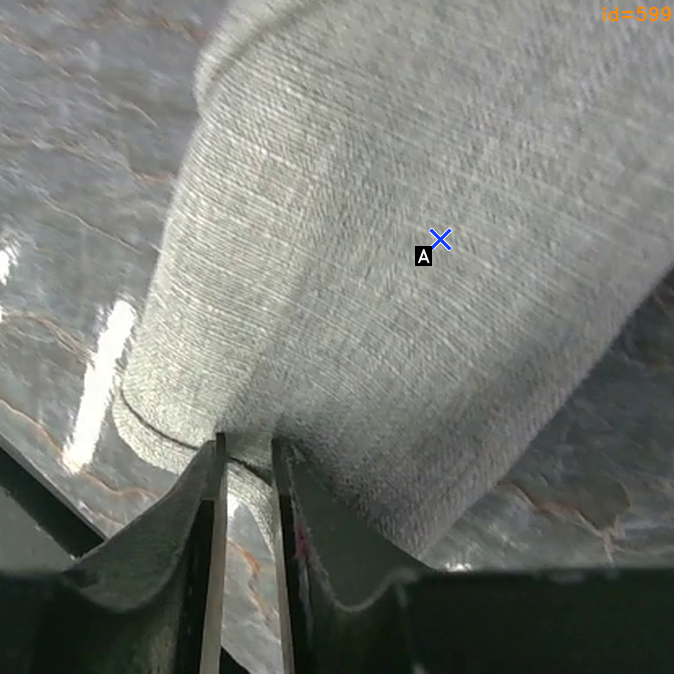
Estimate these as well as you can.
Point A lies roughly 6 cm from the fingertips.
